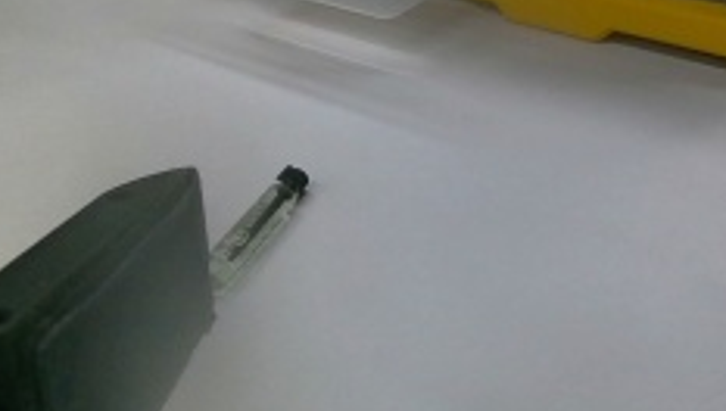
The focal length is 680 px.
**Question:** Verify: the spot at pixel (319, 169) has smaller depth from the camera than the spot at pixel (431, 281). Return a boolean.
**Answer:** False

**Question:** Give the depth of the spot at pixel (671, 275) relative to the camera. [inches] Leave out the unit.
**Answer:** 7.2

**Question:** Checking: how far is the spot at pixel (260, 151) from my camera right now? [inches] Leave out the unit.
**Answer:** 10.5

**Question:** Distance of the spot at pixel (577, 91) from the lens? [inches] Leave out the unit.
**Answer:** 10.4

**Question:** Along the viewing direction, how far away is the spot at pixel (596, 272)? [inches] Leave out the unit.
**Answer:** 7.4

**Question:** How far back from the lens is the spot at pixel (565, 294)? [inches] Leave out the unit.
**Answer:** 7.3

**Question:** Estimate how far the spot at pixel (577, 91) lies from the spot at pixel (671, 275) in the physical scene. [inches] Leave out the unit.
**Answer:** 4.1

